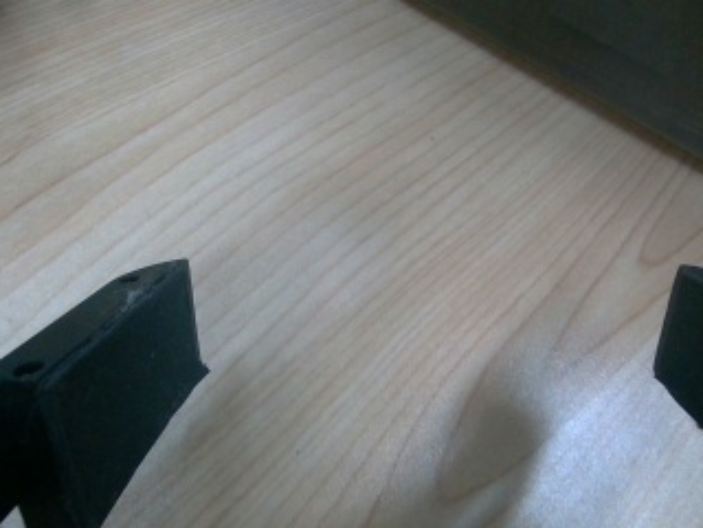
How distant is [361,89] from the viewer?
15.2cm

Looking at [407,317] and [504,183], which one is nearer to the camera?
[407,317]

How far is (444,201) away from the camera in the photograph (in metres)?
0.136

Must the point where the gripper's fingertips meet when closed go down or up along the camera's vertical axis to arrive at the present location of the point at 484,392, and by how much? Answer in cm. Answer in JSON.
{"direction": "down", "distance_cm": 2.4}

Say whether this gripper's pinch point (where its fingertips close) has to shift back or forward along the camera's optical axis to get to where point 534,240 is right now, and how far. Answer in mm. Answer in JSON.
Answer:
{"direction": "forward", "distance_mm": 21}

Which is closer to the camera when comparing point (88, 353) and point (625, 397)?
point (88, 353)

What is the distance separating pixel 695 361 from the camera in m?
0.077

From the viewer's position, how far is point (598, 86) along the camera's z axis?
0.537ft

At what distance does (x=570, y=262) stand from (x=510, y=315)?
2.6 centimetres

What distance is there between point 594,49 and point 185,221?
15.4 cm

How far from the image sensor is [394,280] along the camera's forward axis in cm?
12.4

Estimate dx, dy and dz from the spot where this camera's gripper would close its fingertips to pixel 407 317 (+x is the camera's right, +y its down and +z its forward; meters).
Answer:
(-0.003, 0.006, 0.008)

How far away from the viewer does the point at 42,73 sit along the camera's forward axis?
0.464ft

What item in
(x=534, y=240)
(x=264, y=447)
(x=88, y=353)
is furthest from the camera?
(x=534, y=240)

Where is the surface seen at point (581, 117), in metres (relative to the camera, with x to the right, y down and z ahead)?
(0.078, -0.050, 0.157)

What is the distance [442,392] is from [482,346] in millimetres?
16

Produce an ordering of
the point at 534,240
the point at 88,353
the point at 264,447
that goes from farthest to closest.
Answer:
the point at 534,240, the point at 264,447, the point at 88,353

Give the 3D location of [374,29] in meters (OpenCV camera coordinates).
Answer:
(0.008, -0.081, 0.164)

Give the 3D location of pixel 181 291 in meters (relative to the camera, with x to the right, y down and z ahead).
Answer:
(-0.029, 0.005, 0.082)

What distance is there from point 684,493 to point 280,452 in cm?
9.5

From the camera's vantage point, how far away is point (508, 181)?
14.2cm

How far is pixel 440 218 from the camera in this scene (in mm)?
134

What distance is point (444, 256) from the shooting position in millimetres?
129

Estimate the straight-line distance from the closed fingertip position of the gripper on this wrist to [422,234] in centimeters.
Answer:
2.4

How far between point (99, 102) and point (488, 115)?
0.116m

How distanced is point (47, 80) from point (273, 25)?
69 mm

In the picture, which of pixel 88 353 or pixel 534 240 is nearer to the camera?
pixel 88 353
